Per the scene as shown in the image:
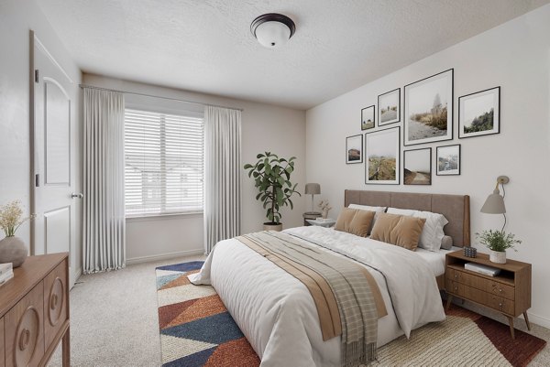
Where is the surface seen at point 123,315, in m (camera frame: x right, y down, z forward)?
(-1.45, 1.26, 2.33)

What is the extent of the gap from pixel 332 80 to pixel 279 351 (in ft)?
11.3

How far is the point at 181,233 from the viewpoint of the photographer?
13.5 feet

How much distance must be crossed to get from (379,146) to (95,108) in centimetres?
404

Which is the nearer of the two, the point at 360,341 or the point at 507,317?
the point at 360,341

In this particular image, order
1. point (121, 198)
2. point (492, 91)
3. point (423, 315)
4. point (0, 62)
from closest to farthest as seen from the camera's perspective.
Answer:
point (0, 62) → point (423, 315) → point (492, 91) → point (121, 198)

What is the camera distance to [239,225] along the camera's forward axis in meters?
4.39

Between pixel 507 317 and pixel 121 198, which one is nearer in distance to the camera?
pixel 507 317

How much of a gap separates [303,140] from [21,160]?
4249mm

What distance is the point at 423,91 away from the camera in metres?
2.98

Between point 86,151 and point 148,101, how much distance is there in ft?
3.74

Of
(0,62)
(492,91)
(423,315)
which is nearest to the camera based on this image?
(0,62)

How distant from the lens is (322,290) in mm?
1603

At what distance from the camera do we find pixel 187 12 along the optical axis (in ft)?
7.06

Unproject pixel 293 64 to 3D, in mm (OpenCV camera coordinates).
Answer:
(241, -1526, 3129)

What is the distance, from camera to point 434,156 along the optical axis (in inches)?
114

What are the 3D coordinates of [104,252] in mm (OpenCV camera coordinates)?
(-2420, 973, 3459)

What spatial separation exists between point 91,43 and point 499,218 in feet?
15.0

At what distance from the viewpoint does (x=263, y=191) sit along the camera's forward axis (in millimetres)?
4539

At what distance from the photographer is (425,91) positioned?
296 centimetres

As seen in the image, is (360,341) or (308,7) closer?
(360,341)

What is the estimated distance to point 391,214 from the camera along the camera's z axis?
2850mm

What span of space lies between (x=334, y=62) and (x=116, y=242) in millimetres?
3888
